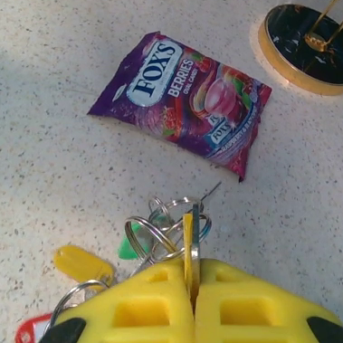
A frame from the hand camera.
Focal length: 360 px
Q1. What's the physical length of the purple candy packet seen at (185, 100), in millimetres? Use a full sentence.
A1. The true length of the purple candy packet seen at (185, 100), not its pixel size, is 163 mm.

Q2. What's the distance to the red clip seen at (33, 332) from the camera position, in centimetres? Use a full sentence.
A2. The camera sees the red clip seen at (33, 332) at a depth of 24.2 cm.

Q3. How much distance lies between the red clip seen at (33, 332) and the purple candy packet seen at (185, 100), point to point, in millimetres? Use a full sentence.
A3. distance from the red clip seen at (33, 332) to the purple candy packet seen at (185, 100) is roughly 229 mm

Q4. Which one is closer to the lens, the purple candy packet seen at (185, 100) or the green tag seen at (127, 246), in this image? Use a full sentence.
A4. Comparing how far the purple candy packet seen at (185, 100) and the green tag seen at (127, 246) are from the camera, the nearer is the green tag.

